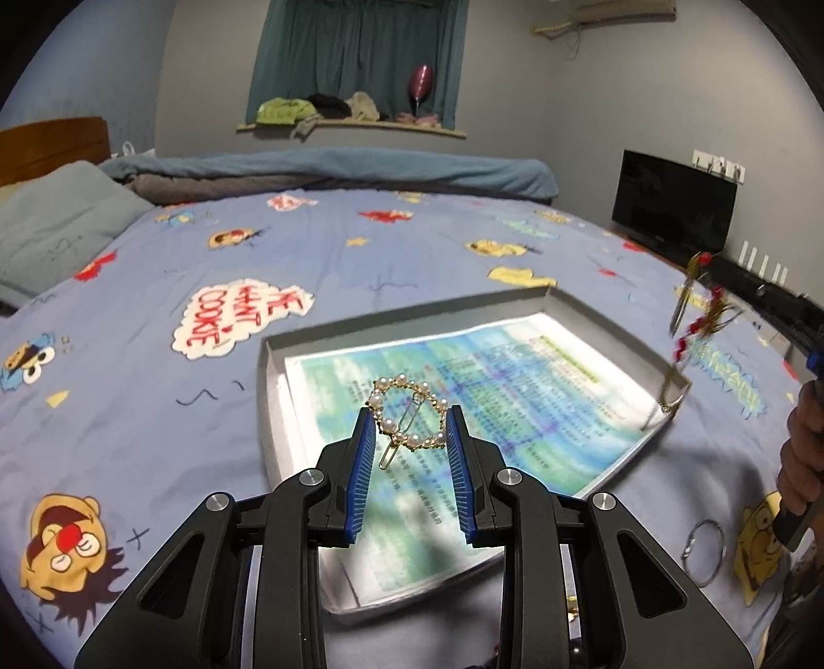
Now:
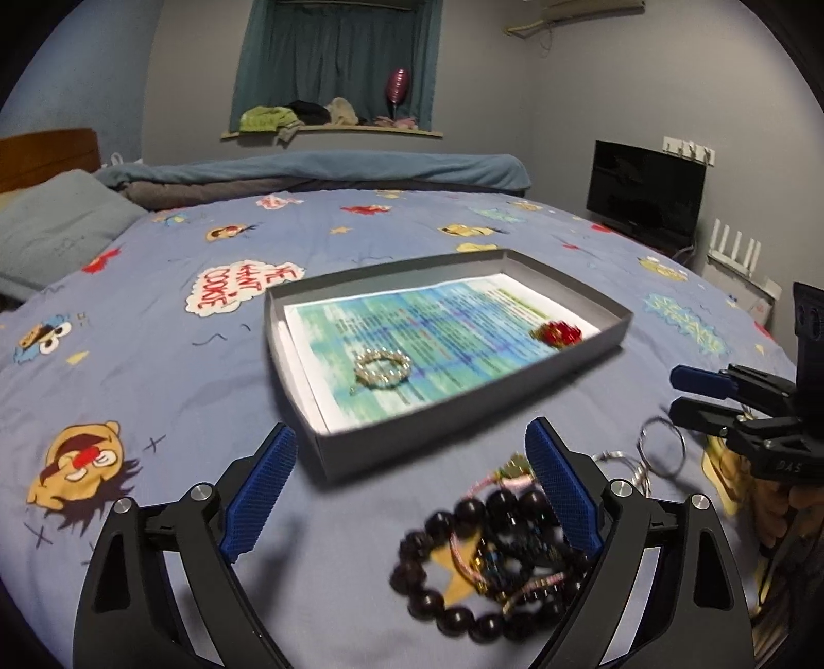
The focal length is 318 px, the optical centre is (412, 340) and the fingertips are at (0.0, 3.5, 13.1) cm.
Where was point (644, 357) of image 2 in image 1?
[692, 430]
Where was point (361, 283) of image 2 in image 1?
[379, 330]
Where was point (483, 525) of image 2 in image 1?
out of view
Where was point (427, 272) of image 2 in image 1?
[459, 315]
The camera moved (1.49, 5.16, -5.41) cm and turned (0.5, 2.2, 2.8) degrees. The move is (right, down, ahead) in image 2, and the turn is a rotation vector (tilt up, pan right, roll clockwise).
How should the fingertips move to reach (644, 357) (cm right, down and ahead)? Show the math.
Match in image 1: (692, 430)
Lens distortion: too large to triangulate
Estimated depth ≈ 24.8 cm
Right of the camera ≈ 22.5 cm
Down from the camera ≈ 1.6 cm
From the fingertips = (right, down, depth) - fingertips = (22.5, 1.6, 24.8) - (0.0, 3.5, 13.1) = (22.5, -1.9, 11.7) cm
Would closing now pinch that exact spot? no
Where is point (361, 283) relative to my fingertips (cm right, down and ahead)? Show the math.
Match in image 1: (379, 330)
Lens distortion: small
With the camera's turn undone = (379, 330) rotated by (-0.5, -2.2, -2.8) degrees = (366, 335)
Disparity in y = 335 - 283 = 52 px
Pixels from centre = 335 - 340 = -5 px
Depth = (focal length × move down - pixels from centre × move ahead) / disparity = (318 × 5.16 - (-5) × (-5.41)) / 52 = (1640.88 - 27.05) / 52 = 1613.83 / 52 = 31.0 cm
Right of the camera ≈ -5.1 cm
Down from the camera ≈ -5.7 cm
From the fingertips = (right, down, depth) - fingertips = (-5.1, -5.7, 31.0) - (0.0, 3.5, 13.1) = (-5.1, -9.2, 17.9) cm
Would closing now pinch that exact spot? no
